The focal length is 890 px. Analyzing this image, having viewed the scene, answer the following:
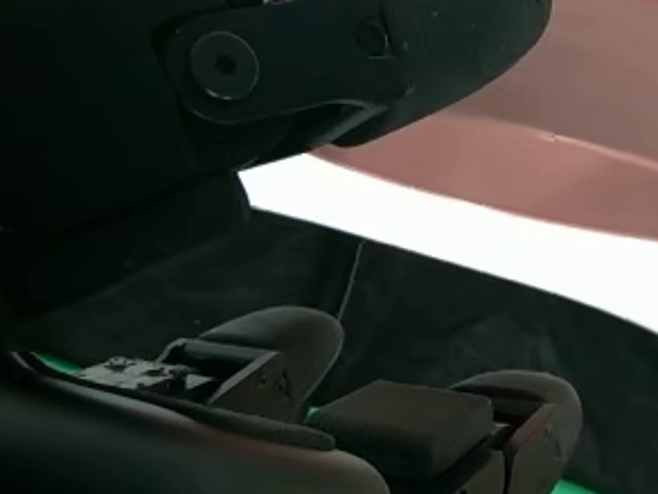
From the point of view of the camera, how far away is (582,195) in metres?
0.23

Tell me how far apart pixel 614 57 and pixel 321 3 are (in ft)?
0.17

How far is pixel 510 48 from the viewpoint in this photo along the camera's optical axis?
12.5 cm

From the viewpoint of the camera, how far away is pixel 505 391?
0.469ft

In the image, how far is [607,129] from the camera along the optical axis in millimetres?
131

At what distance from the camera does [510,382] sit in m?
0.14

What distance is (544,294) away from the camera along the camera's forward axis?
2.610 feet

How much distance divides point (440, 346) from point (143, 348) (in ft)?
0.85

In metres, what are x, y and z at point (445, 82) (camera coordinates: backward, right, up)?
(-0.120, 0.016, 0.022)

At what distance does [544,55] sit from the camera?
0.13m

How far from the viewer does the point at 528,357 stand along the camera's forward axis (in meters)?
0.78

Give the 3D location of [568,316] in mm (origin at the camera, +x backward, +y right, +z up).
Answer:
(-778, 215, -62)

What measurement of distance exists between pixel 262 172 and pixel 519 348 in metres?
0.41

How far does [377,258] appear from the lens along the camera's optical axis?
0.81m

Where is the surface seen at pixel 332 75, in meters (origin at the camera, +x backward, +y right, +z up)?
(-0.109, 0.001, 0.021)
